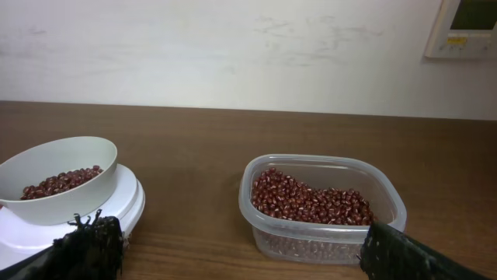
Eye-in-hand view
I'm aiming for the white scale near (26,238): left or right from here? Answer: left
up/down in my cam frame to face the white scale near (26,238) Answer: down
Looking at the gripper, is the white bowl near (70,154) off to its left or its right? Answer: left
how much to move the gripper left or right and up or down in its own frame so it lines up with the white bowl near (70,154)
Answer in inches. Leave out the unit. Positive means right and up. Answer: [-9.1, -3.2]
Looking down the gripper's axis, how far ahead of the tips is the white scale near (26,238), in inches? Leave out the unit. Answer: 4.5
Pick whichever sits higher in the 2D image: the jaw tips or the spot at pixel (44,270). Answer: the jaw tips
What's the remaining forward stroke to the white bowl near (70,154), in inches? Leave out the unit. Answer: 8.5
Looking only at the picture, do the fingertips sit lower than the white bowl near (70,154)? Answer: yes
